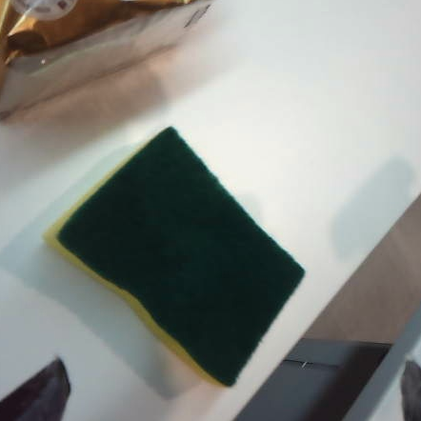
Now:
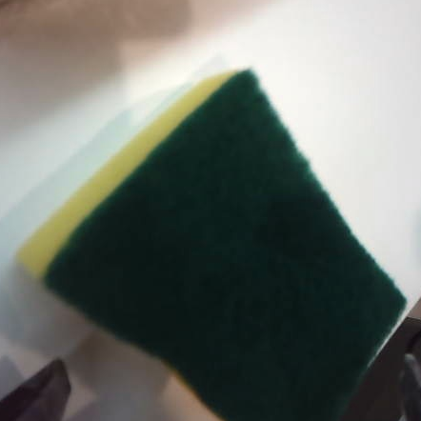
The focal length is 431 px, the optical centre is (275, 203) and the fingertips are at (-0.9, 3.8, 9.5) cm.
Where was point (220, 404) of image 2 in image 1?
[167, 323]
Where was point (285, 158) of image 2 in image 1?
[201, 176]
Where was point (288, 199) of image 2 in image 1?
[203, 199]
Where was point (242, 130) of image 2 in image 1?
[170, 160]
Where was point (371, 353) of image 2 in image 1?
[280, 305]
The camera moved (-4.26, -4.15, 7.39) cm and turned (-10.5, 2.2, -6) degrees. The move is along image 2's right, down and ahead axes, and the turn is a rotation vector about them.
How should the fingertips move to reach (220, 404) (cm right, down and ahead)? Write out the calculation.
Match in image 1: (167, 323)
Lens distortion: small
Corrected for the turn = (167, 323) rotated by (10.5, -2.2, 6) degrees = (145, 230)
Disparity in y = 230 − 404 = -174 px
Pixels from centre = 230 − 203 = 27 px
Depth = (focal length × move down − pixels from centre × move ahead) / disparity = (431 × (-4.15) − 27 × 7.39) / (-174) = (-1788.65 − 199.53) / (-174) = -1988.18 / (-174) = 11.4 cm
Right of the camera = (x − centre x) × depth / focal length = (220 − 275) × 11.4 / 431 = -1.5 cm
Down from the camera = (y − centre y) × depth / focal length = (404 − 203) × 11.4 / 431 = 5.3 cm
Offset = (right, down, depth) − fingertips = (-1.5, 5.3, 11.4) − (-0.9, 3.8, 9.5) = (-0.6, 1.5, 1.9) cm
Would closing now pinch that exact spot? no
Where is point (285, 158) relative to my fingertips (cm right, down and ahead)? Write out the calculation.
Match in image 1: (201, 176)
Lens distortion: small
Corrected for the turn = (201, 176) rotated by (10.5, -2.2, 6) degrees = (189, 86)
Disparity in x = 189 − 285 = -96 px
Pixels from centre = 189 − 275 = -86 px
Depth = (focal length × move right − pixels from centre × move ahead) / disparity = (431 × (-4.26) − (-86) × 7.39) / (-96) = (-1836.06 − (-635.54)) / (-96) = -1200.52 / (-96) = 12.5 cm
Right of the camera = (x − centre x) × depth / focal length = (285 − 275) × 12.5 / 431 = 0.3 cm
Down from the camera = (y − centre y) × depth / focal length = (158 − 203) × 12.5 / 431 = -1.3 cm
Offset = (right, down, depth) − fingertips = (0.3, -1.3, 12.5) − (-0.9, 3.8, 9.5) = (1.2, -5.1, 3.0) cm
Would closing now pinch that exact spot? no
